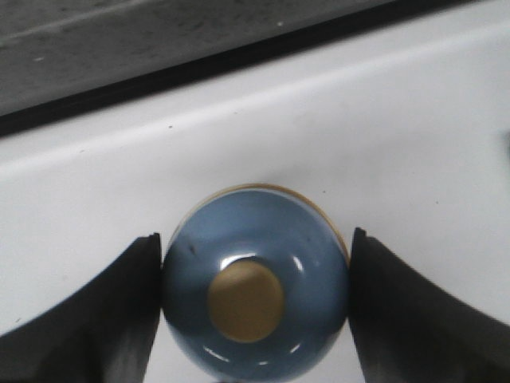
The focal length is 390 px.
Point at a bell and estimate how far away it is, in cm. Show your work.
Pixel: (255, 287)
Edge pixels: (162, 283), (347, 283)
Size in pixels = 347 − 162 = 185 px
Real size ≈ 5.0 cm
Depth = focal length × real size / size in pixels = 390 × 5.0 / 185 = 10.5 cm
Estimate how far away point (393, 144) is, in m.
0.219
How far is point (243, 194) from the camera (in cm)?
10.9
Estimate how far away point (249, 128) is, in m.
0.220
